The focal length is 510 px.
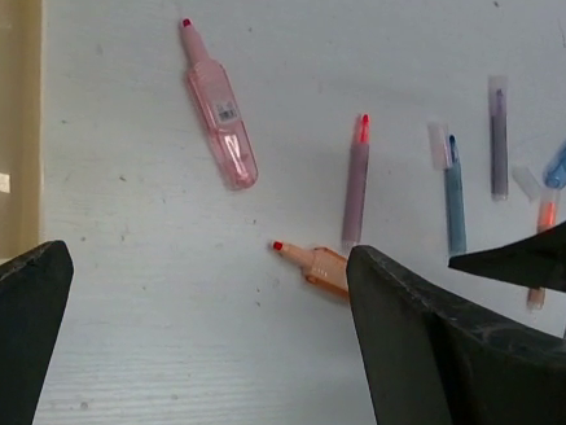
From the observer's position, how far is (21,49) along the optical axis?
273 mm

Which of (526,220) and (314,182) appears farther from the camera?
(526,220)

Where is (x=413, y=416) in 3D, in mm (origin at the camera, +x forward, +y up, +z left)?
(102, -39, -25)

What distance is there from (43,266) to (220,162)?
0.217 meters

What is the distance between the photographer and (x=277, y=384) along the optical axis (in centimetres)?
34.7

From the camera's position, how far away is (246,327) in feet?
1.109

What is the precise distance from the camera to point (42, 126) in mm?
216

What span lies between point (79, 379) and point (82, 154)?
0.129 m

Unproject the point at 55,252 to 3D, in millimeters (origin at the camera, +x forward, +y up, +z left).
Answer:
(134, -11, 63)

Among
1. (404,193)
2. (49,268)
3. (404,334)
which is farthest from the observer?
(404,193)

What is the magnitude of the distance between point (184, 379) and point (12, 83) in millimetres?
202

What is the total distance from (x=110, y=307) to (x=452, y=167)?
309mm

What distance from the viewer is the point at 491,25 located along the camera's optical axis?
51.5 cm

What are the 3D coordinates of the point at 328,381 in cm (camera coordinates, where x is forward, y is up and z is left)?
(36.9, -12.0, -3.1)

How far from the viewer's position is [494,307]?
473mm

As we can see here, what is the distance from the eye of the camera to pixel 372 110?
1.371 ft

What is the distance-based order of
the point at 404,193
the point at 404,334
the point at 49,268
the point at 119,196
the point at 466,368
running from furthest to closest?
the point at 404,193 > the point at 119,196 > the point at 49,268 > the point at 404,334 > the point at 466,368

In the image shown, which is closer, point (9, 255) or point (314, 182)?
point (9, 255)

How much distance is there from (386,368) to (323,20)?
33.8 cm

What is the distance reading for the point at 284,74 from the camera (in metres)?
0.374

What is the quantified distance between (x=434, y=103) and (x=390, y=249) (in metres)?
0.141

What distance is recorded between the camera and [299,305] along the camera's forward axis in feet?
1.188

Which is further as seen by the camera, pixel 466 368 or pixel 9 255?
pixel 9 255
